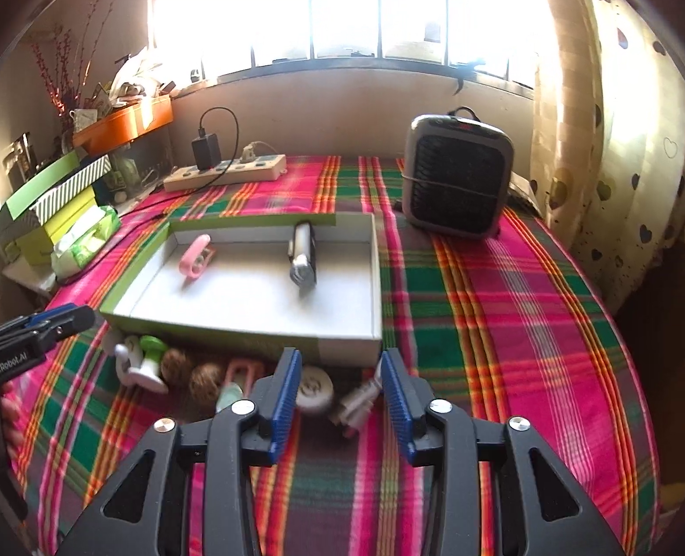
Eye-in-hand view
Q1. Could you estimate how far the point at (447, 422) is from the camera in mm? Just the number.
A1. 68

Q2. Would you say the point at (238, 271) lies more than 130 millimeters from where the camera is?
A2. yep

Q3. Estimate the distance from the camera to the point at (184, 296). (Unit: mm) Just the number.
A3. 229

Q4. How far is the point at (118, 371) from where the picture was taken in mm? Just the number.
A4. 151

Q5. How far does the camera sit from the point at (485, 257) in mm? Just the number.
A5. 269

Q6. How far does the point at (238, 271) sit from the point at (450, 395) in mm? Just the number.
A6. 217

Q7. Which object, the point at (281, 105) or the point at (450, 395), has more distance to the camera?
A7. point at (281, 105)

